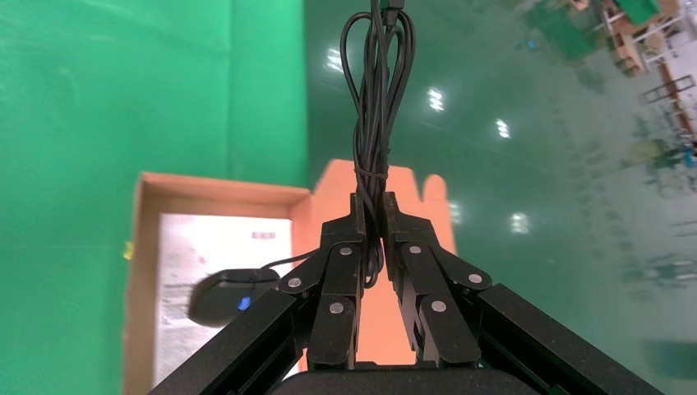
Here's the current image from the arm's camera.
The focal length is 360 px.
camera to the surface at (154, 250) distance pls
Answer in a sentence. The surface at (154, 250) appears at a camera distance of 14.0 inches.
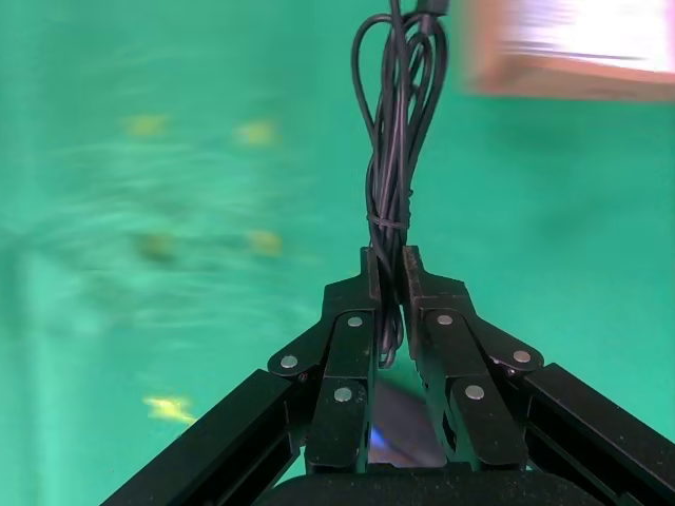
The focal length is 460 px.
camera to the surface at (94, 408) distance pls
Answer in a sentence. The surface at (94, 408) appears at a camera distance of 10.1 inches.
